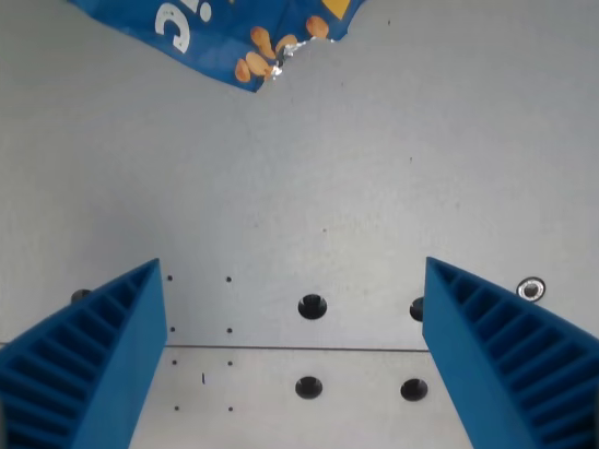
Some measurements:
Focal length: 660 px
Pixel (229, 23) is 2.5 cm above the work surface.
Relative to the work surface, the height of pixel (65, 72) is 0.0 cm.
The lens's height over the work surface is 36.3 cm.
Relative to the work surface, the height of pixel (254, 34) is 2.9 cm.
